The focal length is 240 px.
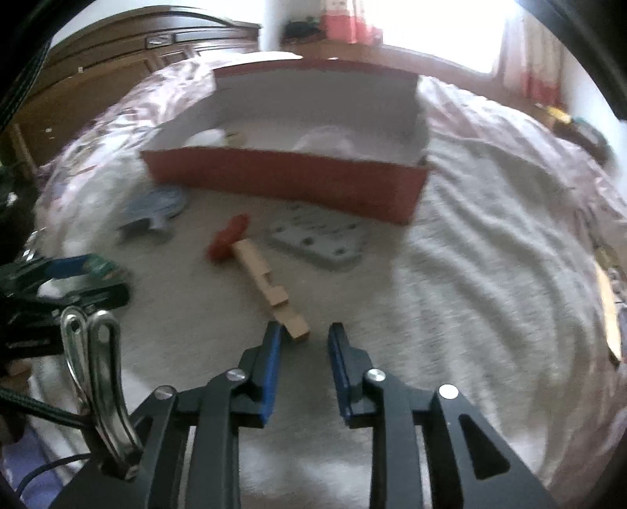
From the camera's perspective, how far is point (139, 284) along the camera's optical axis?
0.158 m

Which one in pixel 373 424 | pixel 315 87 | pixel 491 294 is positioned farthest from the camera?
pixel 315 87

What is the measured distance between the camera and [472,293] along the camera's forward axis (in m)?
0.134

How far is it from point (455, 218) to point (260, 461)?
22.2cm

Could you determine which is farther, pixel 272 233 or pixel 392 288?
pixel 272 233

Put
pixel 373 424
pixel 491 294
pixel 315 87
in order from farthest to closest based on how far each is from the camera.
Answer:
pixel 315 87 → pixel 491 294 → pixel 373 424

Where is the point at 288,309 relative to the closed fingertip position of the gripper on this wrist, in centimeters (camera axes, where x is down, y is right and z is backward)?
(-1.4, -0.9, -0.1)

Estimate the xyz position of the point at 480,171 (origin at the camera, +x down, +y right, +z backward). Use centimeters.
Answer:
(-11.5, 21.0, -20.9)

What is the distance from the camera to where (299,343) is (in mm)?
129

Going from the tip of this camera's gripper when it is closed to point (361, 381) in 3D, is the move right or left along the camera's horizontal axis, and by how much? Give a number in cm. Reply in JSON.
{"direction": "right", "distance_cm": 2.0}

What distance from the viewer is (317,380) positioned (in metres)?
0.117

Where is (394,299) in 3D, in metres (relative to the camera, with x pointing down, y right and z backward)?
(0.019, 0.056, -0.139)

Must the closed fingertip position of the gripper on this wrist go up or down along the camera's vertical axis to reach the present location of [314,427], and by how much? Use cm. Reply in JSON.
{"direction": "down", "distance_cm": 4.5}

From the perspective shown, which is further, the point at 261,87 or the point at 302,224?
the point at 261,87

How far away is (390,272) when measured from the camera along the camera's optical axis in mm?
148

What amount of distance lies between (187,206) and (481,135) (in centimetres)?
41.4

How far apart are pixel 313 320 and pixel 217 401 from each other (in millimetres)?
80

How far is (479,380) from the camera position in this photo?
10.4cm

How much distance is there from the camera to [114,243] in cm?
18.6

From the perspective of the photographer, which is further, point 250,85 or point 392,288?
point 250,85

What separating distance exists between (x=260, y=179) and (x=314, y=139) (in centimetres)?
7.3

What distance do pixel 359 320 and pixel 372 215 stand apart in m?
0.081

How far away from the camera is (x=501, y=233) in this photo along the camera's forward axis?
0.157 metres

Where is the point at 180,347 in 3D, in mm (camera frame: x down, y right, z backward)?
(49, -76, -130)

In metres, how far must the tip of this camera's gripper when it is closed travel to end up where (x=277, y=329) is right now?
0.026

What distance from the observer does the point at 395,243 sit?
160 mm

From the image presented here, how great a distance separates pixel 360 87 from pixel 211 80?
59.2cm
